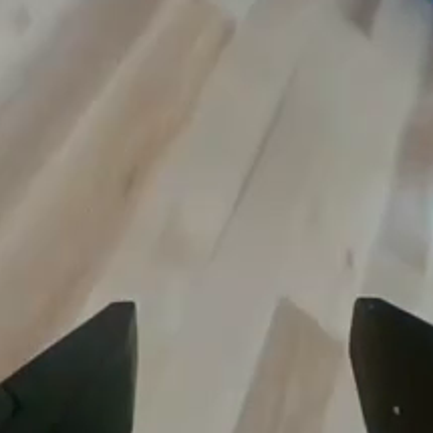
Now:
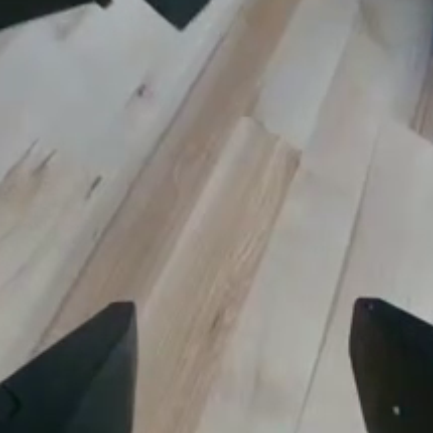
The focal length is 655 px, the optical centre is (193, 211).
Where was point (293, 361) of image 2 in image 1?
[204, 220]
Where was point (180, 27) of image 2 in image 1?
moved
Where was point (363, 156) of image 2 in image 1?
[297, 39]
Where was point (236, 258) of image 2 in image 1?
[160, 116]
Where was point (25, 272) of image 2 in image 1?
out of view
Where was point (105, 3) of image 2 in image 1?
out of view
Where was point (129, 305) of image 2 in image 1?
on the gripper
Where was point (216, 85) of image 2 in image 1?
out of view
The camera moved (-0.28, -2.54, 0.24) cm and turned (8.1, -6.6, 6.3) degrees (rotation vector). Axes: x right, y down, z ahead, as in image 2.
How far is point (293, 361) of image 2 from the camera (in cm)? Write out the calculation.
In image 1: (204, 220)
Lens distortion: small
Without the rotation = (204, 220) rotated by (-8.1, 6.6, -6.3) degrees = (287, 308)
Shift in y = 308 - 361 = -53 px
Pixels from centre = 308 - 211 = 97 px
Depth = (focal length * move down - pixels from centre * move ahead) / shift = (655 * (-2.54) - 97 * 0.24) / (-53) = (-1663.7 - 23.28) / (-53) = -1686.98 / (-53) = 31.8 cm
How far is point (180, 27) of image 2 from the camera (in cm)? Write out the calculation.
In image 1: it moved, so can't triangulate
Estimated depth ~ 20.8 cm
